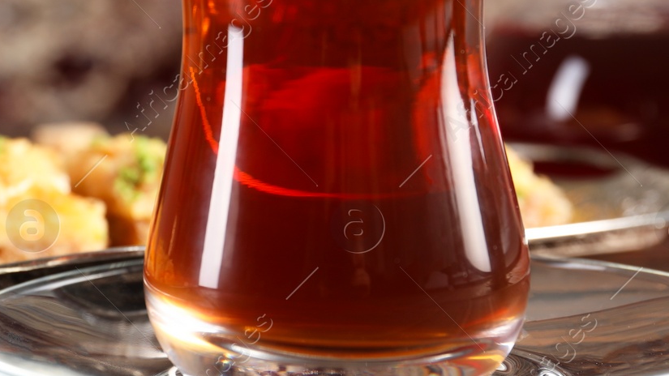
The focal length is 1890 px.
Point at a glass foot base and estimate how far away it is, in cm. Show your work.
Pixel: (320, 373)
Edge pixels: (165, 351), (497, 369)
Size in the image = sqrt((497 - 165)^2 + (369 - 351)^2) = 332 px
Actual size ≈ 4.5 cm
Depth = focal length * actual size / size in the image = 1890 * 4.5 / 332 = 25.6 cm
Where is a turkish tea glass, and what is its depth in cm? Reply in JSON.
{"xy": [332, 87], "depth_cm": 26.2}
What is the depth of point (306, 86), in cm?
26.3
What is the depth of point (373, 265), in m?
0.254
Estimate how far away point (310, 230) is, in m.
0.258
